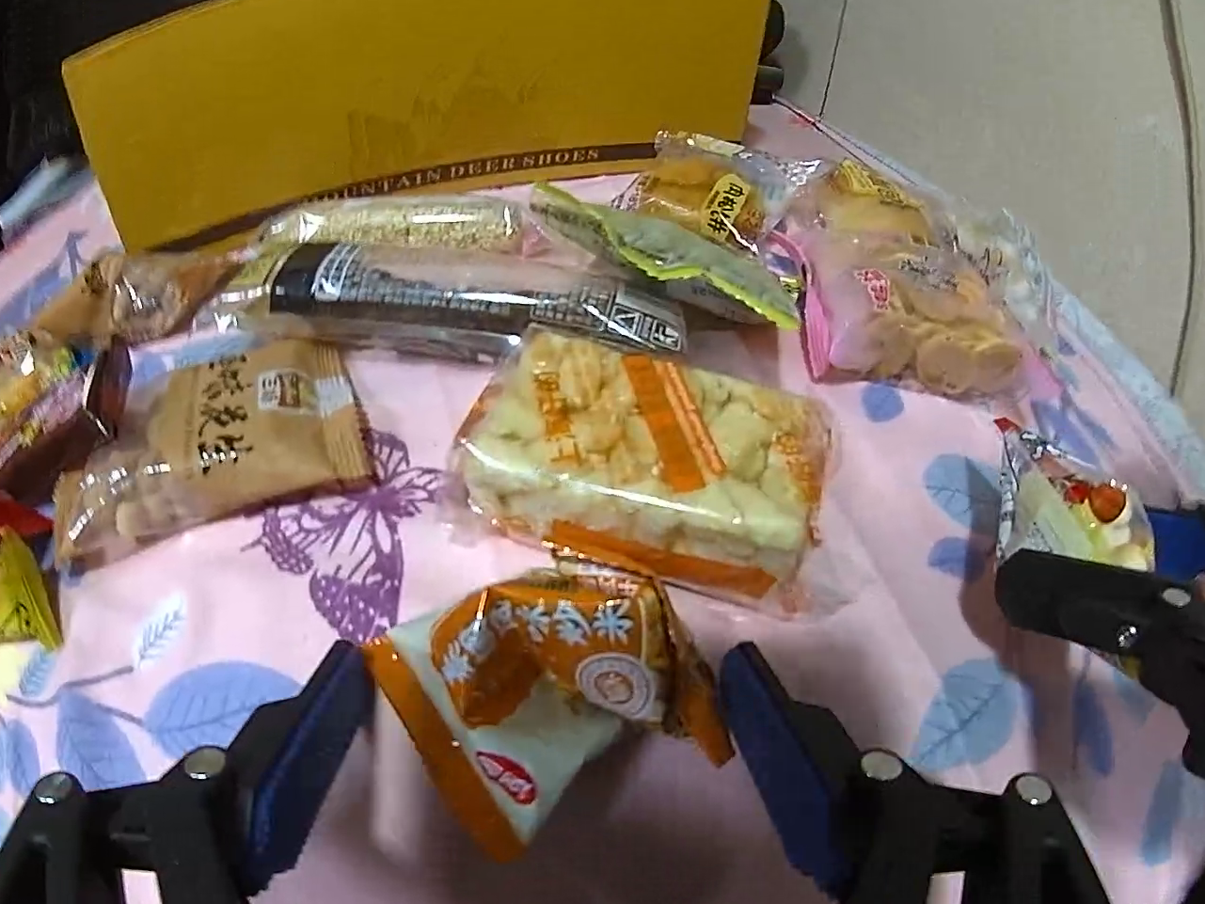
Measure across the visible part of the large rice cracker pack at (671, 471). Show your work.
Real span ≈ 7.9 cm
Opposite edges: (469, 414), (820, 513)
Span in the image = sqrt((820 - 469)^2 + (513 - 414)^2) = 365 px
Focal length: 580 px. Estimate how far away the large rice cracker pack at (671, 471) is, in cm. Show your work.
Depth = focal length * real span / span in the image = 580 * 7.9 / 365 = 12.6 cm
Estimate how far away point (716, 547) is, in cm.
11.2
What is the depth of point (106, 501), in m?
0.125
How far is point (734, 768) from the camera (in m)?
0.107
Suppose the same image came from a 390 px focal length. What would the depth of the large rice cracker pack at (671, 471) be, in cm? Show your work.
Depth = focal length * real span / span in the image = 390 * 7.9 / 365 = 8.4 cm
